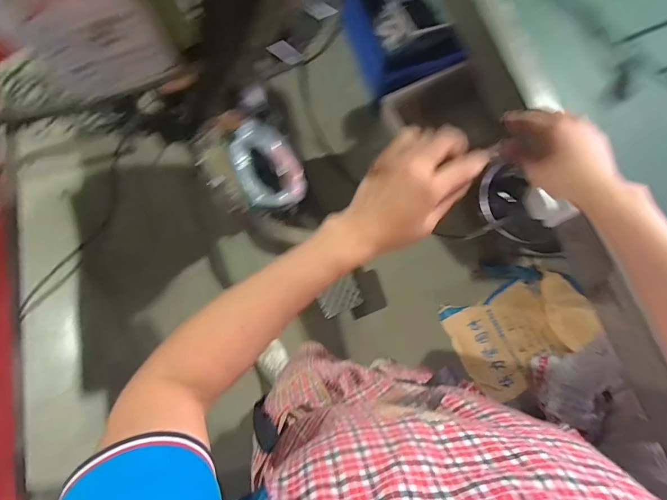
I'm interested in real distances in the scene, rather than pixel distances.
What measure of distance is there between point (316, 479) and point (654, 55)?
0.964 m

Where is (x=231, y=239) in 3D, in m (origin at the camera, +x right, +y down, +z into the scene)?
(-0.362, -0.037, 1.350)

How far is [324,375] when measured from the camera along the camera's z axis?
0.519 meters

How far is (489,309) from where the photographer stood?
1.319 meters

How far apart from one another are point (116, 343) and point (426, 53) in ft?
4.747

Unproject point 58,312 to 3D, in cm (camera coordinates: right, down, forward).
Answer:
(-101.0, 22.8, 139.8)

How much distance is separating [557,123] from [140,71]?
385 mm

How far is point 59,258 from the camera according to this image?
1432 millimetres

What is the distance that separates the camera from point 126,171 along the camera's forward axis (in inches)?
56.09

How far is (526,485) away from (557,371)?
1116mm

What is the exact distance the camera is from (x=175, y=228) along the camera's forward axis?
148.4cm

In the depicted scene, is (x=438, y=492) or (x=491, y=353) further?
(x=491, y=353)

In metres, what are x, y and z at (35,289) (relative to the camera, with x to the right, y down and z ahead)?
(-1.012, 0.134, 1.291)

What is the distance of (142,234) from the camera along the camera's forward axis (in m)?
1.443

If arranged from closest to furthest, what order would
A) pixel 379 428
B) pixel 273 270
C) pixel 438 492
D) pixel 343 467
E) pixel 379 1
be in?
pixel 438 492 → pixel 343 467 → pixel 379 428 → pixel 273 270 → pixel 379 1

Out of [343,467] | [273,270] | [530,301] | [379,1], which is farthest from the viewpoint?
[379,1]

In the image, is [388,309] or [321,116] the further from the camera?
[321,116]

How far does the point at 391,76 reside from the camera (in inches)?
52.57

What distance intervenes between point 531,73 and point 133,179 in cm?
134.1

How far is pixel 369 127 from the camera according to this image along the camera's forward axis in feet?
4.874

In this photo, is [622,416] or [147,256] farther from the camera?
[147,256]

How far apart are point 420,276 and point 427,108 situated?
0.610m

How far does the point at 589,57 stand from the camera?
773mm
